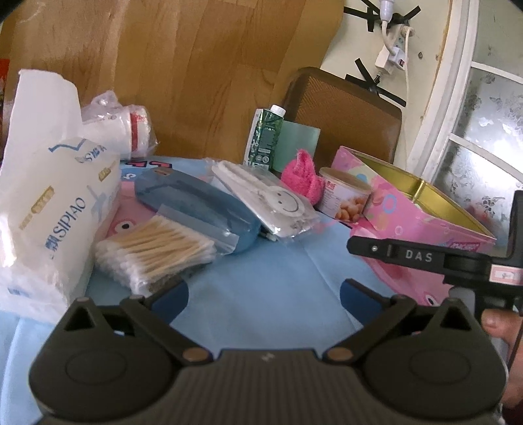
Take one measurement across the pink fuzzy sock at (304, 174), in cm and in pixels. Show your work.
Physical size ≈ 6.0 cm
Edges: (289, 162), (323, 189)
Size in the image = √((323 − 289)² + (189 − 162)²) = 43 px
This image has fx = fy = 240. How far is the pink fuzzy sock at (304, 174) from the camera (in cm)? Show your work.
Distance from the camera = focal length × physical size / size in the image = 240 × 6.0 / 43 = 33.5 cm
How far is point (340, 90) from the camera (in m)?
0.459
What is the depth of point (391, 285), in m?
0.227
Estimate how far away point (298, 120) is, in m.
0.477
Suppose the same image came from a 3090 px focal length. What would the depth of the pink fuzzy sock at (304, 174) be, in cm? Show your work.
Distance from the camera = focal length × physical size / size in the image = 3090 × 6.0 / 43 = 431.2 cm
